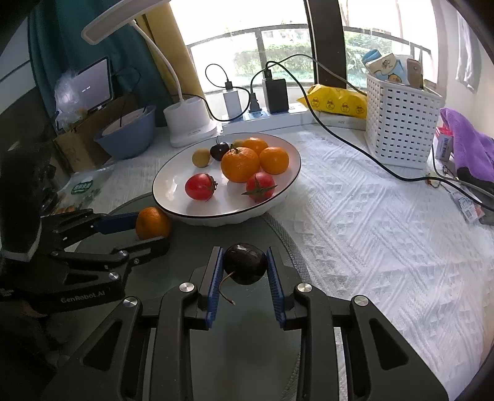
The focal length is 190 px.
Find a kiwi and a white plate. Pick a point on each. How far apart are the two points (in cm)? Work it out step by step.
Kiwi: pixel (201, 156), depth ≈ 25.5 cm
White plate: pixel (228, 206), depth ≈ 19.5 cm
Gap in the image plane ≈ 8.1 cm
Depth gap = 25.5 − 19.5 = 6.0 cm
Distance = √(gap in the image plane² + depth gap²) = √(8.1² + 6.0²) = 10.1 cm
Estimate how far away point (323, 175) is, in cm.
21.6
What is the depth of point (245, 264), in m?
0.108
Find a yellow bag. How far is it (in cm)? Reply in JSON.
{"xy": [337, 101], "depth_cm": 27.5}
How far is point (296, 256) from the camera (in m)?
0.148
